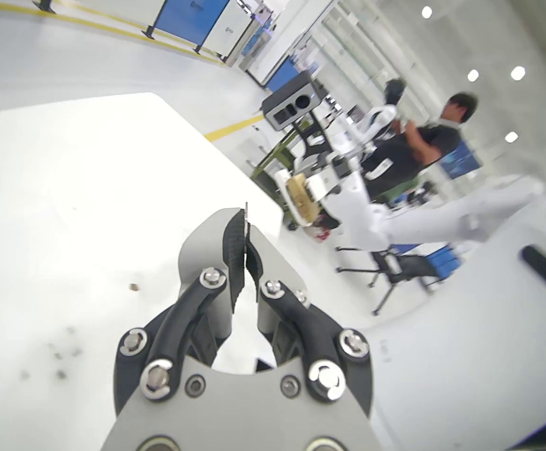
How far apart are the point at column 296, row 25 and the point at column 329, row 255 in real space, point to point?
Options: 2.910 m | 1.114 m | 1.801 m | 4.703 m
4.703 m
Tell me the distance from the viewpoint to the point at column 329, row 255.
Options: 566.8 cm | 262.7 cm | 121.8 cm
262.7 cm
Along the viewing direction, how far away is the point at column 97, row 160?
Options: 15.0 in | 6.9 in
15.0 in
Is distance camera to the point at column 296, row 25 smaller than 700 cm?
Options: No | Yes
Yes
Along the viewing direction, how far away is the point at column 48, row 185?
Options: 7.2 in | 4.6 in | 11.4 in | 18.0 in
11.4 in
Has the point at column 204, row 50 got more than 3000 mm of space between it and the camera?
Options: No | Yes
Yes
